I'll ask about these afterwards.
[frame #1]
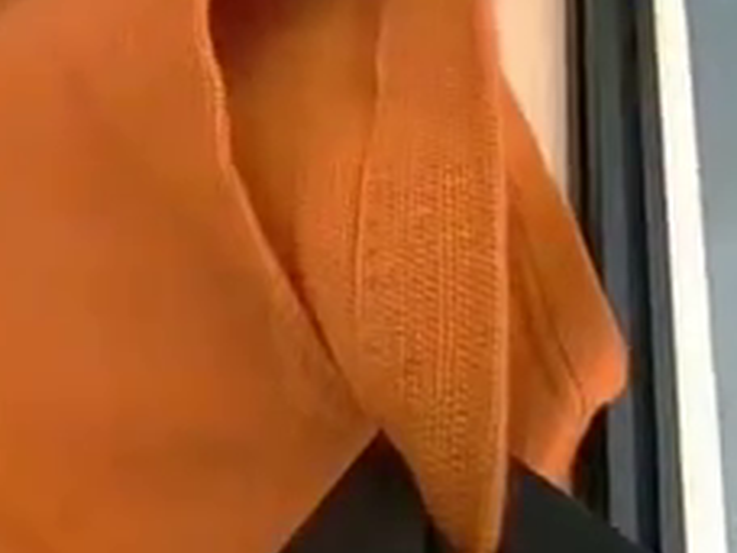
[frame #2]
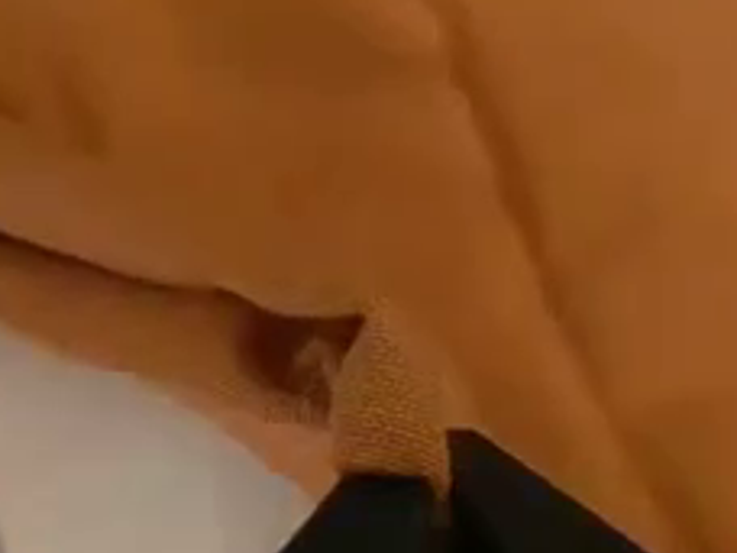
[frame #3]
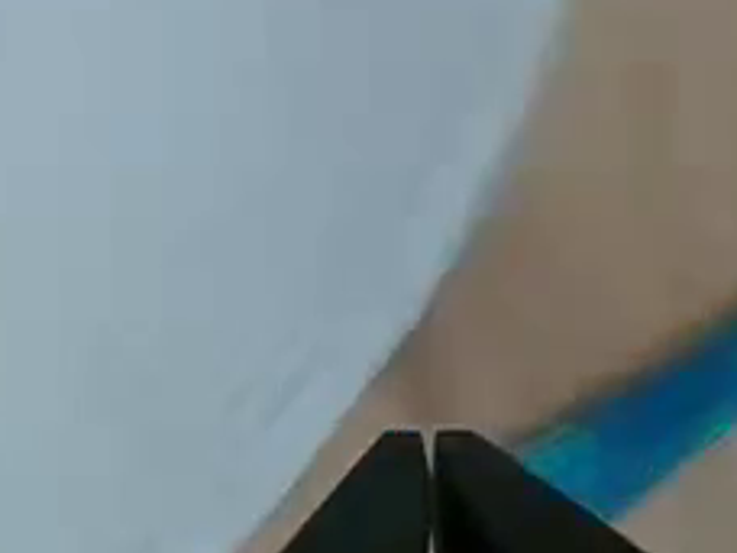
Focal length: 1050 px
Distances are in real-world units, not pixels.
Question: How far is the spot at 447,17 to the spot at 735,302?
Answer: Somewhere around 0.062m.

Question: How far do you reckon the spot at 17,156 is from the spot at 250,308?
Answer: Close to 0.050m.

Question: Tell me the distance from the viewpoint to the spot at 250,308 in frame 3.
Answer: 0.178m, roughly.

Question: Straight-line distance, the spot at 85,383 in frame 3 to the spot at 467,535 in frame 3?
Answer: I get 0.117m.

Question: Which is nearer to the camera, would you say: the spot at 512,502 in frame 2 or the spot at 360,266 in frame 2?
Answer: The spot at 512,502 in frame 2 is the nearer one.

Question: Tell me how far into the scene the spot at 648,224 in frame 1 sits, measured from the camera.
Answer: 0.292m or so.

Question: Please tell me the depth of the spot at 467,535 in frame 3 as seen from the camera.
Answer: About 0.086m.

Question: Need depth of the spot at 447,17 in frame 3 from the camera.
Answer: About 0.163m from the camera.

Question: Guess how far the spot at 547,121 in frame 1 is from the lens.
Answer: It's 0.315m away.

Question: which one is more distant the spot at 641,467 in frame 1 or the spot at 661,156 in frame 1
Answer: the spot at 661,156 in frame 1

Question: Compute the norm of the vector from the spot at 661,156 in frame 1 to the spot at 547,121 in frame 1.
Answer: Around 0.035m.

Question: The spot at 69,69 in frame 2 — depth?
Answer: Looks like 0.194m.

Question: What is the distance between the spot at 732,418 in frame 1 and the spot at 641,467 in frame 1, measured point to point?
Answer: That's roughly 0.973m.

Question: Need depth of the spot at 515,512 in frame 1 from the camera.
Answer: It's 0.083m away.

